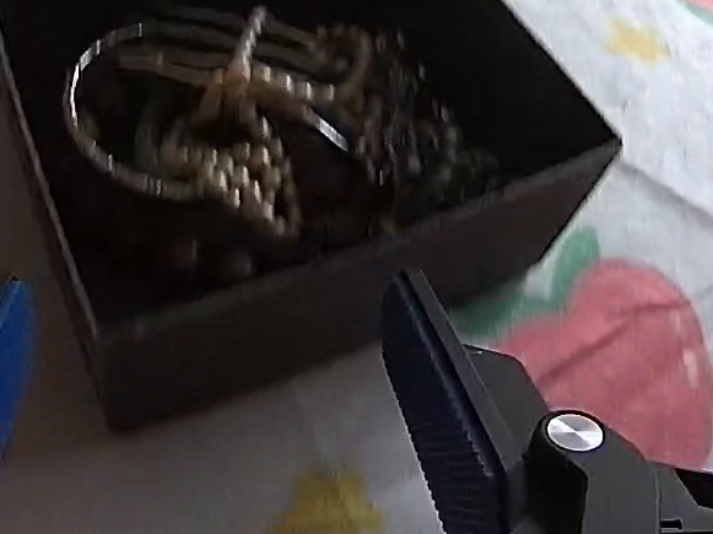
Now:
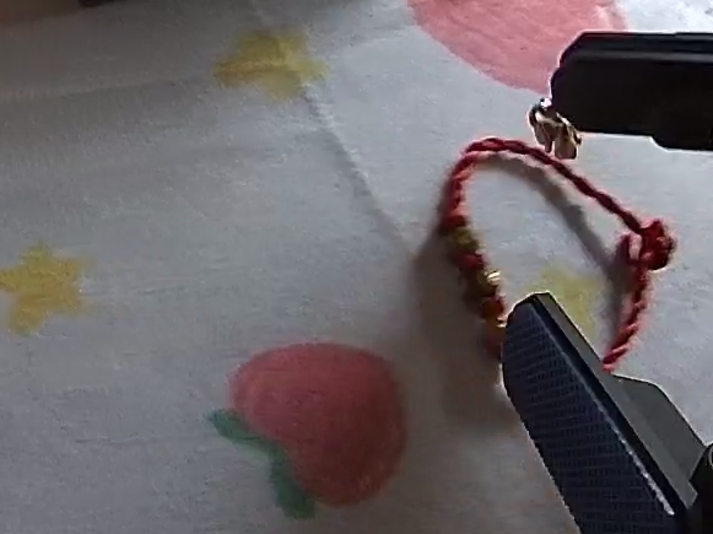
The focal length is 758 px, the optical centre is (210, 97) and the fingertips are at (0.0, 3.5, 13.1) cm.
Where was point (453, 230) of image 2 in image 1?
out of view
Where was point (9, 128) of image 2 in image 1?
out of view
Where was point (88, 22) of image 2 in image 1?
[123, 458]
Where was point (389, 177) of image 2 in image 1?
out of view
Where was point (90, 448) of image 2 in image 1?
out of view
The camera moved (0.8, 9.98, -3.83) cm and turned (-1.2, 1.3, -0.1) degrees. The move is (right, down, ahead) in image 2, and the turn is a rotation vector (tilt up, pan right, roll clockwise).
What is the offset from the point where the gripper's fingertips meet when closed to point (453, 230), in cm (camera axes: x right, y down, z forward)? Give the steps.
Same point in image 1: out of view, so can't triangulate
Depth by eye ≈ 15.9 cm
Right of the camera ≈ 5.4 cm
Down from the camera ≈ 2.9 cm
From the fingertips = (right, down, depth) − fingertips = (5.4, 2.9, 15.9) − (0.0, 3.5, 13.1) = (5.4, -0.6, 2.8) cm
Between the fingers? no
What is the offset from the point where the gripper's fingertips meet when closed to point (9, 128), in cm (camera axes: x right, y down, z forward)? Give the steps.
Same point in image 1: out of view, so can't triangulate
Depth by eye ≈ 17.3 cm
Right of the camera = (x − centre x) × depth / focal length = (9 − 210) × 17.3 / 758 = -4.6 cm
Down from the camera = (y − centre y) × depth / focal length = (128 − 97) × 17.3 / 758 = 0.7 cm
From the fingertips = (right, down, depth) − fingertips = (-4.6, 0.7, 17.3) − (0.0, 3.5, 13.1) = (-4.6, -2.8, 4.2) cm
Between the fingers? no
